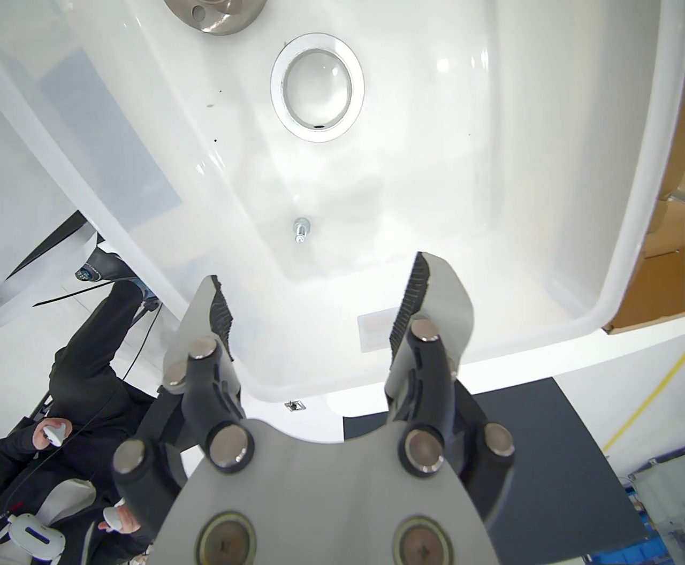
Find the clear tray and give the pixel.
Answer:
(614, 299)

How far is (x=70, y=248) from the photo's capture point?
0.245 meters

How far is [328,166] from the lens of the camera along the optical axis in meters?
0.169

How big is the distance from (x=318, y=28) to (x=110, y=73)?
0.118 meters

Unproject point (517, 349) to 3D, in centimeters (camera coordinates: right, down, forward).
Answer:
(10.1, 4.0, 13.1)

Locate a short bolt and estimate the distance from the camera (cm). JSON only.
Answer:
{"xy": [302, 229], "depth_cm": 19.5}

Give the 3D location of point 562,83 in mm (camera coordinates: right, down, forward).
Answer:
(142, -116, 139)

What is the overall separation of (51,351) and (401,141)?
2203mm

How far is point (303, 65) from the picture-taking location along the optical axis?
0.448 feet

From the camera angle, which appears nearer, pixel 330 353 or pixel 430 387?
pixel 430 387

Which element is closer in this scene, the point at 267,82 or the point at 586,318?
the point at 586,318

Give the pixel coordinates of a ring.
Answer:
(316,86)

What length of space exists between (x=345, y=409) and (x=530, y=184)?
13.21 inches

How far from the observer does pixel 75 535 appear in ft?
2.074

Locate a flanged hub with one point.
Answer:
(215,10)

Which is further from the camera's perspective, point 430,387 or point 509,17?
point 509,17

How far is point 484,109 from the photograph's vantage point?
0.490ft

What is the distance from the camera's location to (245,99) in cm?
14.6

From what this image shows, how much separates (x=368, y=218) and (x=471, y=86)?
0.334 ft

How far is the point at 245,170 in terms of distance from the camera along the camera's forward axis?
0.558 ft

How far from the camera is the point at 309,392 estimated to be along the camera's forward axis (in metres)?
0.151
